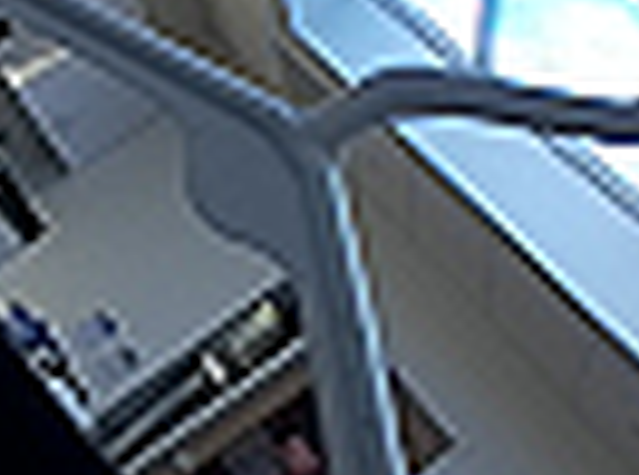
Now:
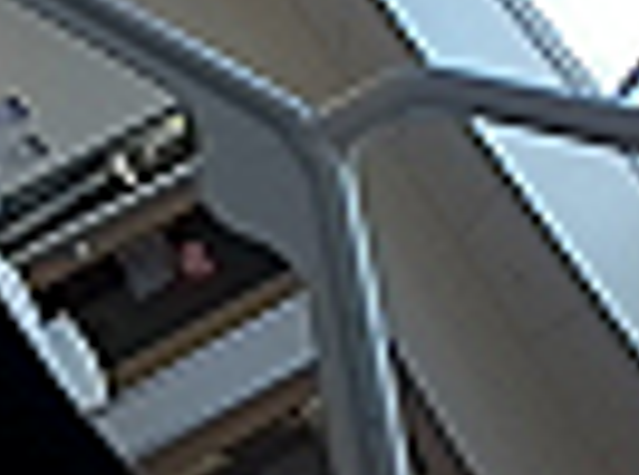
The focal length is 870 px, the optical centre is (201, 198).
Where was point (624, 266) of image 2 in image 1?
out of view
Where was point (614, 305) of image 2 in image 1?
out of view
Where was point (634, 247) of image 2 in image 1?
out of view
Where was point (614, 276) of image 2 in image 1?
out of view
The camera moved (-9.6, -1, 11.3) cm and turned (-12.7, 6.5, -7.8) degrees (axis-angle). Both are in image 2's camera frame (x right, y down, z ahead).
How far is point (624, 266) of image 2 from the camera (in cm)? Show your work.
Same point in image 1: out of view, so can't triangulate
Estimated depth ≈ 353.6 cm
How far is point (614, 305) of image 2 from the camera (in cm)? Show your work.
Same point in image 1: out of view, so can't triangulate
Estimated depth ≈ 349.0 cm
